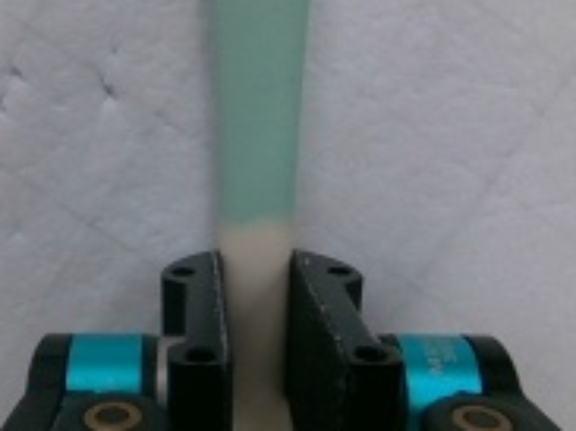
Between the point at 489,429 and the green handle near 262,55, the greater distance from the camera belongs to the green handle near 262,55.
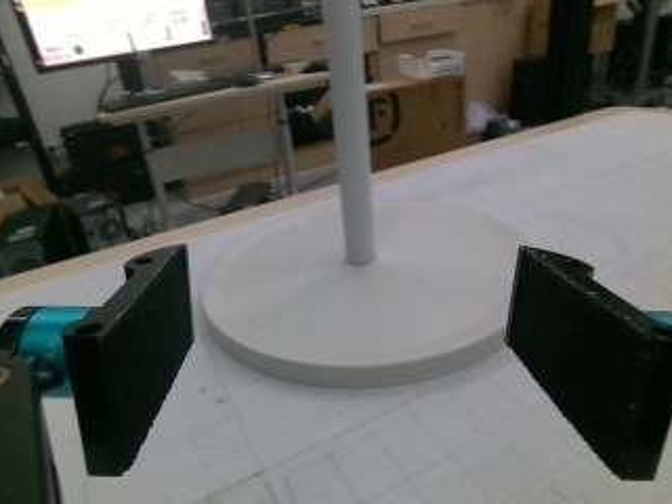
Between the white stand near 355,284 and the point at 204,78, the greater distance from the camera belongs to the point at 204,78.
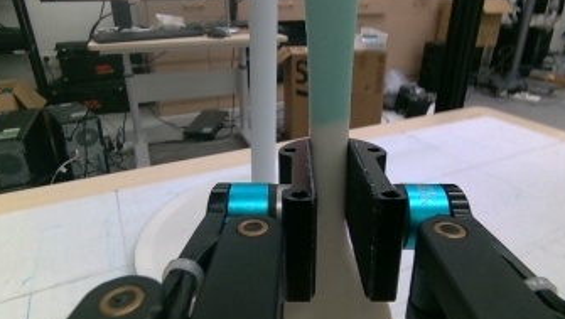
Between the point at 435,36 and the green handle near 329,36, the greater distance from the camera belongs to the point at 435,36.
